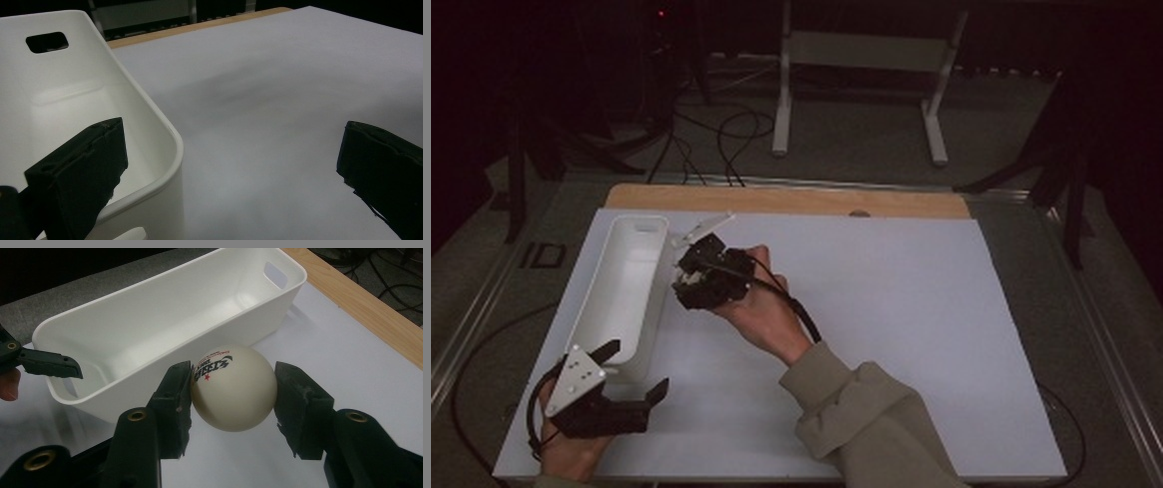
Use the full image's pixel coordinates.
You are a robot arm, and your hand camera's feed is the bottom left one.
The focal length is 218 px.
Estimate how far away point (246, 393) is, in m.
0.076
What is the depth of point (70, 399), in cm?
17.2
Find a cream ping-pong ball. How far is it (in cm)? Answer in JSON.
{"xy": [232, 386], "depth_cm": 7.6}
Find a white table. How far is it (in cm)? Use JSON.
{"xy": [349, 348], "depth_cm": 31.1}
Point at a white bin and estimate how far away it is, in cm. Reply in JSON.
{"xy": [150, 312], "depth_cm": 26.8}
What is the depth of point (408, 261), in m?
1.423
